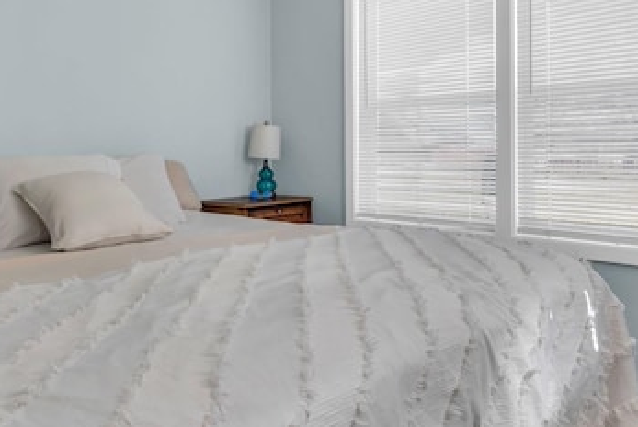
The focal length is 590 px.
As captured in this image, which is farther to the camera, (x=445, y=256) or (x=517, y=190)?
(x=517, y=190)

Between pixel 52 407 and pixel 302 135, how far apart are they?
11.0ft

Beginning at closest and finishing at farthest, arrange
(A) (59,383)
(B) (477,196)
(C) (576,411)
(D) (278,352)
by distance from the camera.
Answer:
(A) (59,383), (D) (278,352), (C) (576,411), (B) (477,196)

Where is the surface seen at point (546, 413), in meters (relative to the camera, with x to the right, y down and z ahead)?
(0.54, 0.48, 1.60)

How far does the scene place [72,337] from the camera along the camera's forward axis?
1064 mm

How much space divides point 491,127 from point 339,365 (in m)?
2.44

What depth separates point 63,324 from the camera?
1129 millimetres

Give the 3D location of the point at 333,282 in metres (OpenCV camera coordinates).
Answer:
(0.03, 0.17, 1.52)

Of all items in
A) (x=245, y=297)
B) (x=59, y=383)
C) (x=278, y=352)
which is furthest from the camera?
(x=245, y=297)

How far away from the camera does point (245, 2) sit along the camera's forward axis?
3933mm

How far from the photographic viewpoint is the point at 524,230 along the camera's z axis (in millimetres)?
3160

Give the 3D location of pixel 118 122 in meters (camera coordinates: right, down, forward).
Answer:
(-1.14, -0.51, 3.17)

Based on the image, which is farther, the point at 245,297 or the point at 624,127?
the point at 624,127

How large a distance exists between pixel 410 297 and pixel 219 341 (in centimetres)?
53

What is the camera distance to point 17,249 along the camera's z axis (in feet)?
7.00

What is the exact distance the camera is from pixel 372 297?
1.41m

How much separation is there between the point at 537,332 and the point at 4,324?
48.8 inches

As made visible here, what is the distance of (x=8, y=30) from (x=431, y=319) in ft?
8.08

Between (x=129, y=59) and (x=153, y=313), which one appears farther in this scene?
(x=129, y=59)

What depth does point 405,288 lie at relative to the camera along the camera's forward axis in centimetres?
150

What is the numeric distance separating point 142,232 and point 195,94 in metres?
1.62

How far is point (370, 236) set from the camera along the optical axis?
87.5 inches

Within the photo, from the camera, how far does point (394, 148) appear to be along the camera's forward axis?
3.66 m
